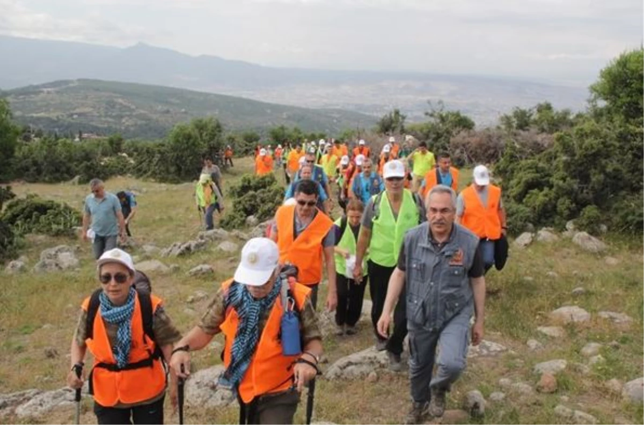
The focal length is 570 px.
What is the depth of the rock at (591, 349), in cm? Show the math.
Opposite edges: (580, 351), (602, 346)
Real size ≈ 23.9 cm
Apparent size = √((602 − 580)² + (351 − 346)²) = 23 px
Depth = focal length × real size ÷ apparent size = 570 × 23.9 ÷ 23 = 592.3 cm
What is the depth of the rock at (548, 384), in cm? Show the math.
Opposite edges: (536, 382), (557, 382)
Real size ≈ 19.0 cm
Apparent size = 557 − 536 = 21 px
Depth = focal length × real size ÷ apparent size = 570 × 19.0 ÷ 21 = 515.7 cm
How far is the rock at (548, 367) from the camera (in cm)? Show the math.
Opposite edges: (533, 367), (567, 365)
Real size ≈ 32.6 cm
Apparent size = √((567 − 533)² + (367 − 365)²) = 34 px
Depth = focal length × real size ÷ apparent size = 570 × 32.6 ÷ 34 = 546.5 cm
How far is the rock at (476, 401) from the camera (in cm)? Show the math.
Opposite edges: (474, 389), (474, 416)
Real size ≈ 22.5 cm
Apparent size = 416 − 389 = 27 px
Depth = focal length × real size ÷ apparent size = 570 × 22.5 ÷ 27 = 475.0 cm
